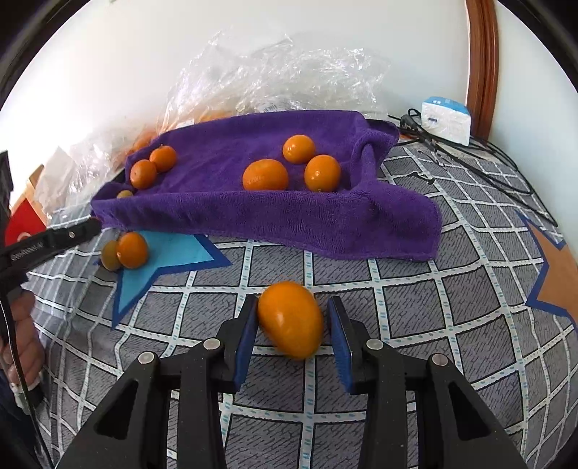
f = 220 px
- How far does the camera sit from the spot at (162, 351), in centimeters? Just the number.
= 11.0
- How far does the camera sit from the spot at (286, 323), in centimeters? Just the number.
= 9.5
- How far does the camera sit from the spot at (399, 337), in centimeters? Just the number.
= 10.5
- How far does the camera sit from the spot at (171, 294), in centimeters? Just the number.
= 14.1
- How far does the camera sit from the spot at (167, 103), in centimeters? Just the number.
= 33.6
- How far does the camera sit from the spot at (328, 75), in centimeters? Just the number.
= 29.0
